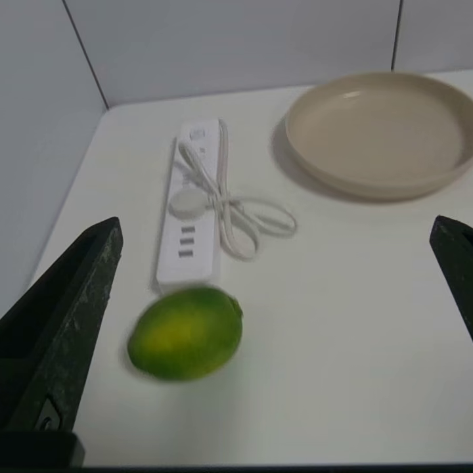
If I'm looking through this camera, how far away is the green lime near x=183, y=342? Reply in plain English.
Estimated at 29.5 centimetres.
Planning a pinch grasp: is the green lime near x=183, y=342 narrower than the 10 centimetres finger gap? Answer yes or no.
yes
